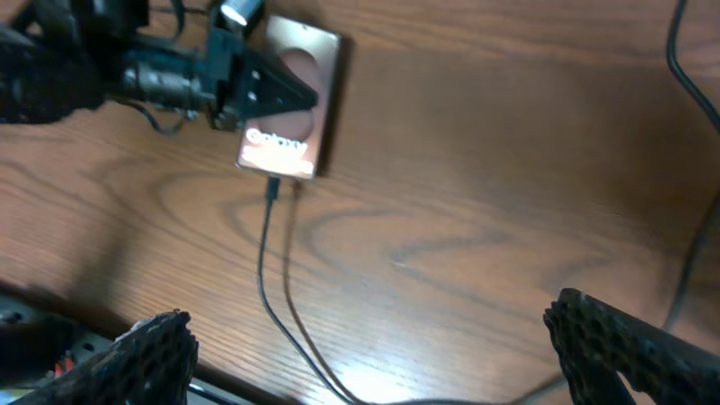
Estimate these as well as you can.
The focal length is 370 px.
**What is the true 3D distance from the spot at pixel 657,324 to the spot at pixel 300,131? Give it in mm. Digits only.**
355

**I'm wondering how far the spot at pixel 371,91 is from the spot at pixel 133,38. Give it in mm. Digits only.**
228

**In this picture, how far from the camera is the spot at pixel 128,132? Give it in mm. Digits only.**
472

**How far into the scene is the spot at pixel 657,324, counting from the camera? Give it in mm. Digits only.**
294

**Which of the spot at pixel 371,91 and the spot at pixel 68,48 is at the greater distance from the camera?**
spot at pixel 371,91

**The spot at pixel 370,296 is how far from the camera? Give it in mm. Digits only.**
353

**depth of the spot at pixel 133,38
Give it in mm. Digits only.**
308

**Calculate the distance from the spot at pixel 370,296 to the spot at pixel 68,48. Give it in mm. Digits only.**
323

